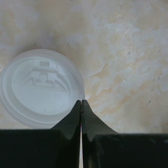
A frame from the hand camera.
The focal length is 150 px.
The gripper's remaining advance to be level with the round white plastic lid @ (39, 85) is 3.4 centimetres.
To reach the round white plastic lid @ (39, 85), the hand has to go left.
